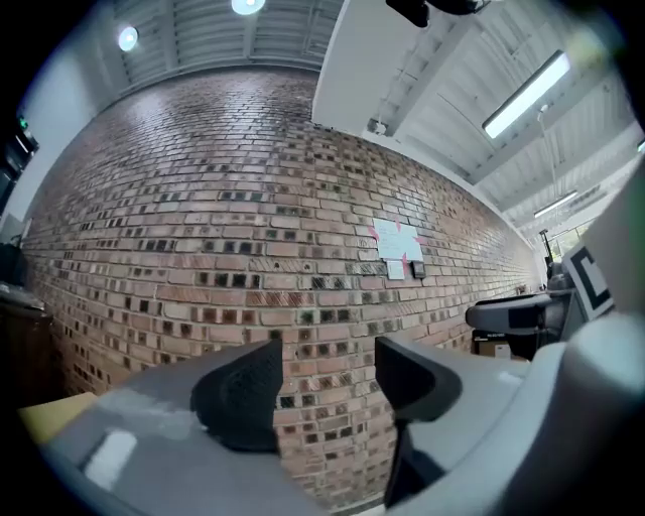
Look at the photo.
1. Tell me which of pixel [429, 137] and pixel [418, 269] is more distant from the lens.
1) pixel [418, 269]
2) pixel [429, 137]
2)
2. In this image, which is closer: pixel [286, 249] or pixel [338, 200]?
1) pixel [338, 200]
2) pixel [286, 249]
2)
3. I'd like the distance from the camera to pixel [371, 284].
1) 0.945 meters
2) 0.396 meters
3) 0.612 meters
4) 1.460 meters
3)
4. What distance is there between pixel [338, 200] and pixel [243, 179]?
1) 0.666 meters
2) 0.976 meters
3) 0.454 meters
3)
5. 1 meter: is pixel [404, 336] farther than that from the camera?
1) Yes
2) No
2)
